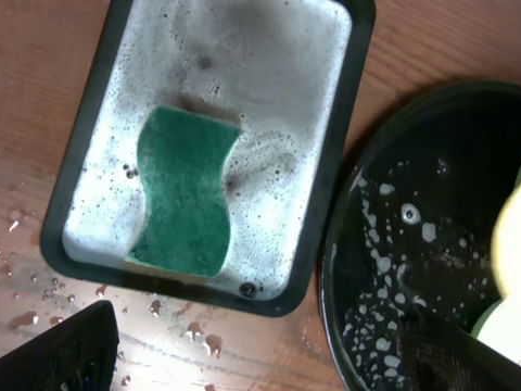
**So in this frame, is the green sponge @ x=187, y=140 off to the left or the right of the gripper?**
left

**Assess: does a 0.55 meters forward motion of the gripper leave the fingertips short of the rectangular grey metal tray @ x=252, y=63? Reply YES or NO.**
NO

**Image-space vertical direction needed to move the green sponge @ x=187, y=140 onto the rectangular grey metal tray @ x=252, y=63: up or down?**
up

